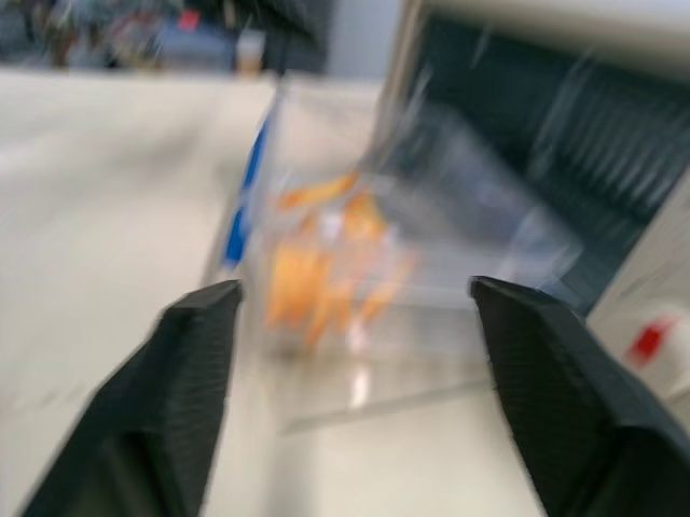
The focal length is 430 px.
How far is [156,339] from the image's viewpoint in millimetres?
69

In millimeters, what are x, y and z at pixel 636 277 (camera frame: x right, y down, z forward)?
(139, 10, 198)

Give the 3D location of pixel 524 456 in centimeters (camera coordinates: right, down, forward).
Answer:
(3.3, 3.5, 7.5)

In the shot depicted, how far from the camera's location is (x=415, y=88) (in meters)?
0.361

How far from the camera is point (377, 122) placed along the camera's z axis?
37.3cm

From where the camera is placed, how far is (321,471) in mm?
188

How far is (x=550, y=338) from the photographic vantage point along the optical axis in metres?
0.068

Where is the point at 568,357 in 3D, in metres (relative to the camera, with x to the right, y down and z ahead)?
(0.035, 0.015, 0.064)

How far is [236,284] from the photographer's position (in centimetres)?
9.5

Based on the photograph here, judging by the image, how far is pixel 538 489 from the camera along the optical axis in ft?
0.235

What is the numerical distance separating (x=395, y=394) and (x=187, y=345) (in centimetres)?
17.4

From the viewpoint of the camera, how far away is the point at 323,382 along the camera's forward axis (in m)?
0.223

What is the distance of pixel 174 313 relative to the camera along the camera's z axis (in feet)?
0.244
